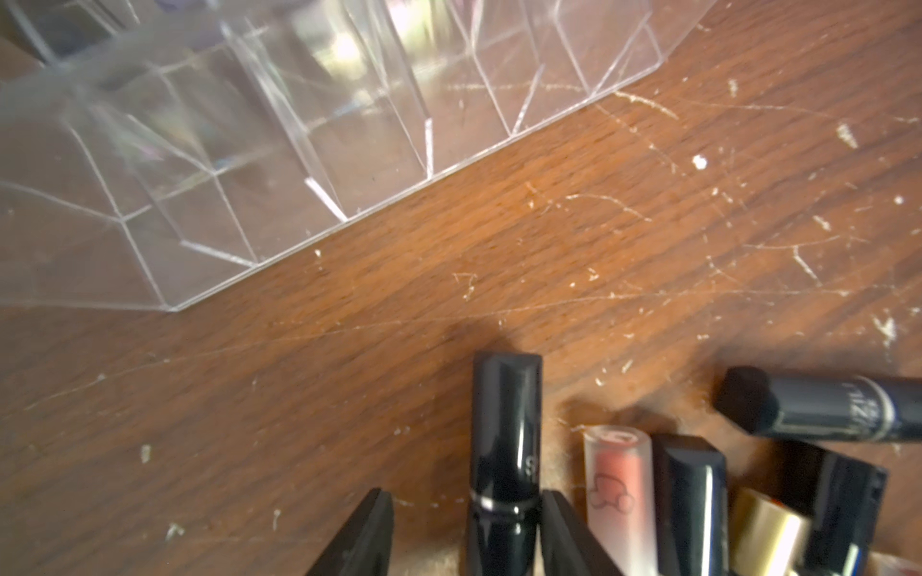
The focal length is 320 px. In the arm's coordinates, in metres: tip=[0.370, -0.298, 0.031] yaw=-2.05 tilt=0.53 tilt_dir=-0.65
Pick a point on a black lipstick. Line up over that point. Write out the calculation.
Black lipstick: at (507, 438)
Spot straight below the gripper: (461, 497)
Offset right in the picture ≈ 0.012 m
Offset up in the picture ≈ 0.019 m
Picture right, in the arm's axes = (cos(yaw), sin(yaw)) = (cos(-2.05), sin(-2.05)) = (-0.461, -0.887)
Picture up, in the arm's axes = (-sin(yaw), cos(yaw)) = (0.887, -0.461)
Move = offset right × picture right + offset up × picture up = 0.012 × (-0.461, -0.887) + 0.019 × (0.887, -0.461) = (0.011, -0.019) m
Target = tip + move = (0.370, -0.298) + (0.011, -0.019) = (0.381, -0.317) m
Length of the move = √(0.011² + (-0.019)²) = 0.022 m
Lined up already (within 0.02 m)? 0.022 ≥ 0.02, so no
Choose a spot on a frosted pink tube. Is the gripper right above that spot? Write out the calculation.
Frosted pink tube: at (618, 493)
Spot straight below the gripper: (461, 497)
Offset right in the picture ≈ 0.044 m
Offset up in the picture ≈ 0.002 m
Picture right, in the arm's axes = (cos(yaw), sin(yaw)) = (cos(-2.05), sin(-2.05)) = (-0.461, -0.887)
Picture up, in the arm's axes = (-sin(yaw), cos(yaw)) = (0.887, -0.461)
Move = offset right × picture right + offset up × picture up = 0.044 × (-0.461, -0.887) + 0.002 × (0.887, -0.461) = (-0.019, -0.040) m
Target = tip + move = (0.370, -0.298) + (-0.019, -0.040) = (0.351, -0.338) m
Length of the move = √((-0.019)² + (-0.040)²) = 0.044 m
Lined up (within 0.02 m)? 0.044 ≥ 0.02, so no
